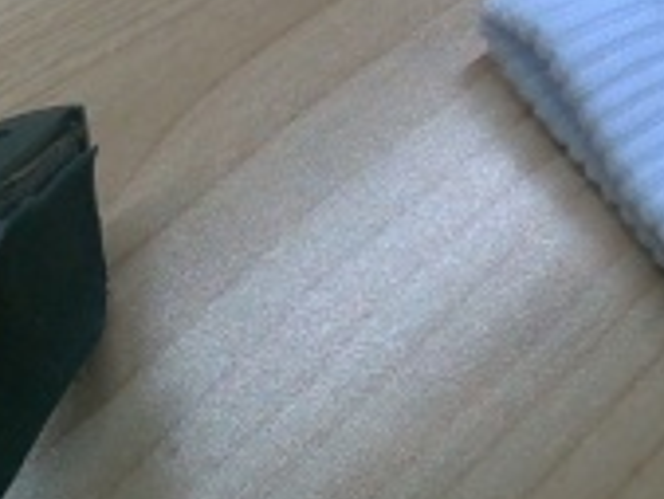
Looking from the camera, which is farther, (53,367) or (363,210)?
(363,210)

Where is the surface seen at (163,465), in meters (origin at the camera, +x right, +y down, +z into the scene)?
(-0.019, 0.024, 0.099)

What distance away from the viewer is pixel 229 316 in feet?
0.344

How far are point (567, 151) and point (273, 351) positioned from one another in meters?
0.045

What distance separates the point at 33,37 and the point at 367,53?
4.6 cm

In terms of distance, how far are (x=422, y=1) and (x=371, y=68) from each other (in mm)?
14

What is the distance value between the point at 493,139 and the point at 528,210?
0.011m

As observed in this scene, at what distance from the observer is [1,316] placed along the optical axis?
2.95 inches

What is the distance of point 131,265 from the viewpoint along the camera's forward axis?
0.353 ft

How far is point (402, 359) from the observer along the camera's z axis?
10.2cm

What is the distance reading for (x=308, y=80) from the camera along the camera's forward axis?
116 millimetres

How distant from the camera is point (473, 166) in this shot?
0.363ft

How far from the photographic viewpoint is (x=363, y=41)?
118 mm

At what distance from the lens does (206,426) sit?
0.100 meters

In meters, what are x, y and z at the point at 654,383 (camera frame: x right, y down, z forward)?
(0.038, 0.016, 0.100)

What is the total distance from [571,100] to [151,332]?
0.057m

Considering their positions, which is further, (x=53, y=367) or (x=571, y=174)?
(x=571, y=174)

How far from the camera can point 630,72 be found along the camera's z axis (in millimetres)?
99

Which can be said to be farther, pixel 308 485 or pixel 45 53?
pixel 45 53

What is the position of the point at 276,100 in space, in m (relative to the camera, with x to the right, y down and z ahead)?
(-0.007, -0.020, 0.115)
